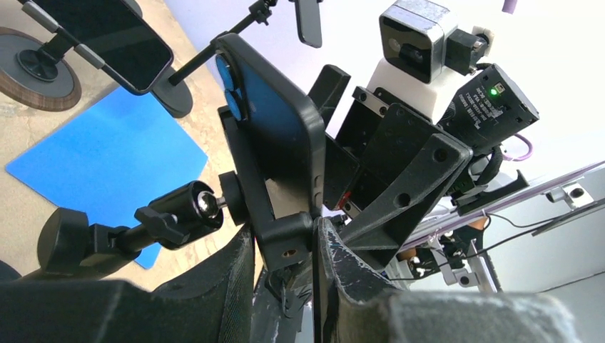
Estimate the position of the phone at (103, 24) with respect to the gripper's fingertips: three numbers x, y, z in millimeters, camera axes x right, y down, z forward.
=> (-196, -175, 156)
